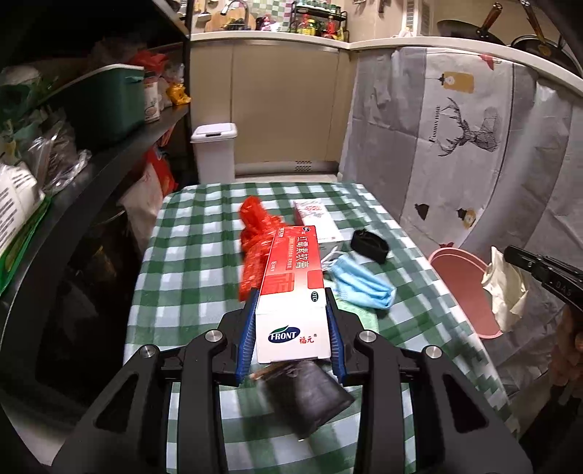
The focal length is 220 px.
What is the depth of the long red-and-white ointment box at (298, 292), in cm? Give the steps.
Physical size ≈ 3.3 cm
Edges: (259, 296), (325, 291)
Size in pixels = √((325 - 259)² + (296 - 291)²) = 66 px
Distance from the camera = focal length · physical size / size in pixels = 220 · 3.3 / 66 = 11.0 cm
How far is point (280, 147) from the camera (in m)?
1.180
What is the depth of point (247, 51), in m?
0.781
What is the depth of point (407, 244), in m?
0.389
